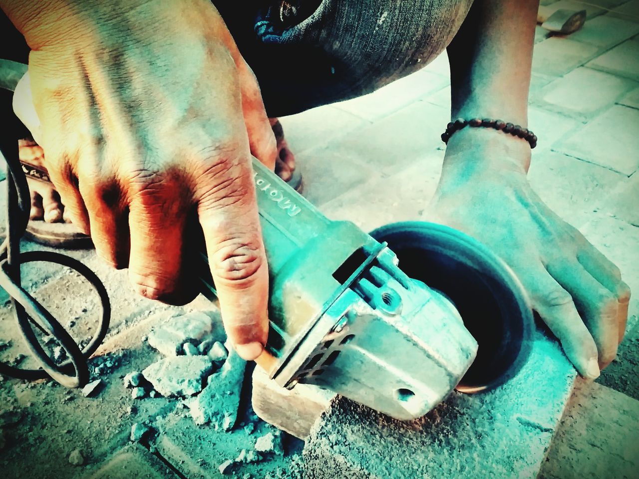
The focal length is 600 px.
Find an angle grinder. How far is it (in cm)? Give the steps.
Location: (383, 307)
Edge pixels: (203, 255), (526, 358)
Size in pixels = sqrt((526 - 203)^2 + (358 - 255)^2) = 339 px
True size: about 17.0 cm
Distance = focal length * true size / size in pixels = 600 * 17.0 / 339 = 30.1 cm
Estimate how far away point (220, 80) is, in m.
0.269
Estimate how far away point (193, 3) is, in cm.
27.4
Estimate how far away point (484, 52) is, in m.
0.454
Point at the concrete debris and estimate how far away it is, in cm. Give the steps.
Location: (220, 394)
Edge pixels: (204, 423), (238, 356)
Size in pixels = sqrt((238 - 204)^2 + (423 - 356)^2) = 75 px
True size: about 5.0 cm
Distance = focal length * true size / size in pixels = 600 * 5.0 / 75 = 40.0 cm
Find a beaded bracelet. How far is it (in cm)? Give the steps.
Location: (490, 124)
Edge pixels: (447, 125), (534, 133)
Size in pixels = sqrt((534 - 447)^2 + (133 - 125)^2) = 87 px
True size: about 6.5 cm
Distance = focal length * true size / size in pixels = 600 * 6.5 / 87 = 44.8 cm
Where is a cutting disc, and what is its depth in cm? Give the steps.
Location: (469, 294)
Edge pixels: (414, 221), (521, 364)
Size in pixels = sqrt((521 - 414)^2 + (364 - 221)^2) = 179 px
True size: about 10.4 cm
Distance = focal length * true size / size in pixels = 600 * 10.4 / 179 = 34.9 cm
